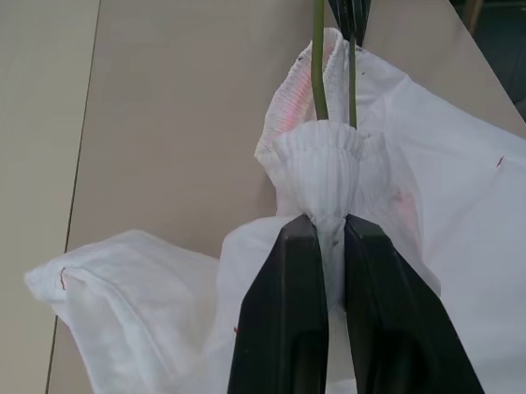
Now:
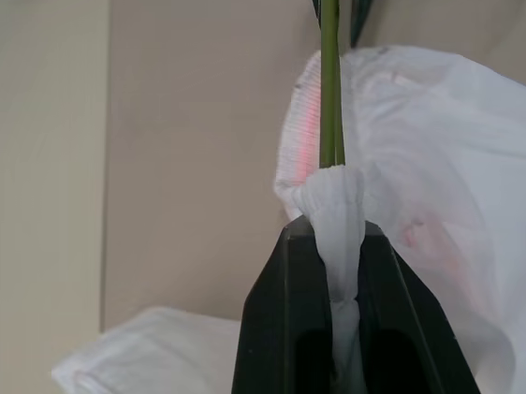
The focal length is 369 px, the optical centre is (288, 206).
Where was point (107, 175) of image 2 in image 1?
[81, 141]
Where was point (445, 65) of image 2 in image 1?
[392, 74]
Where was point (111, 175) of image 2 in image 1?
[85, 141]
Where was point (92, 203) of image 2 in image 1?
[63, 165]
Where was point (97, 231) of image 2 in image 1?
[66, 191]
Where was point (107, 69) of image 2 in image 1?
[90, 46]
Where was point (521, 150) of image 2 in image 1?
[445, 147]
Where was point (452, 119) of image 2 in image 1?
[393, 118]
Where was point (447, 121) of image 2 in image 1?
[389, 119]
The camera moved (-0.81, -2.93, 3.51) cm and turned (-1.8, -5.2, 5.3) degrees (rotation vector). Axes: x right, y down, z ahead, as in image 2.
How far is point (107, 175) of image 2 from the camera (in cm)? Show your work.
In image 1: (81, 141)
Lens distortion: small
Corrected for the turn = (81, 141) rotated by (1.8, 5.2, -5.3) degrees = (117, 149)
Disparity in y = 149 - 175 = -26 px
Pixels from centre = 149 - 206 = -57 px
Depth = (focal length * move down - pixels from centre * move ahead) / disparity = (369 * (-2.93) - (-57) * 3.51) / (-26) = (-1081.17 - (-200.07)) / (-26) = -881.1 / (-26) = 33.9 cm
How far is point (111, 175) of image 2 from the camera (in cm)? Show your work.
In image 1: (85, 141)
Lens distortion: small
Corrected for the turn = (85, 141) rotated by (1.8, 5.2, -5.3) degrees = (120, 149)
Disparity in y = 149 - 175 = -26 px
Pixels from centre = 149 - 206 = -57 px
Depth = (focal length * move down - pixels from centre * move ahead) / disparity = (369 * (-2.93) - (-57) * 3.51) / (-26) = (-1081.17 - (-200.07)) / (-26) = -881.1 / (-26) = 33.9 cm
